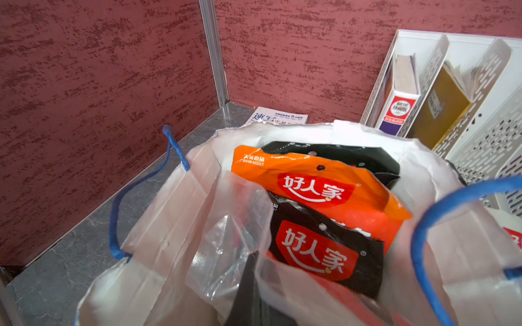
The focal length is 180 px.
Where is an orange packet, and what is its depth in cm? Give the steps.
Location: (341, 190)
Endpoints: (256, 148), (401, 225)
Span in the image = sqrt((401 - 256)^2 + (225 - 148)^2) = 164 px
True span ≈ 17.4 cm
Distance from the camera = focal length * true span / span in the image = 180 * 17.4 / 164 = 19.1 cm
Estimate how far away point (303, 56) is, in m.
0.531
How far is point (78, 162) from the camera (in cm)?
42.9
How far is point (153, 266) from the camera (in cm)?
13.5
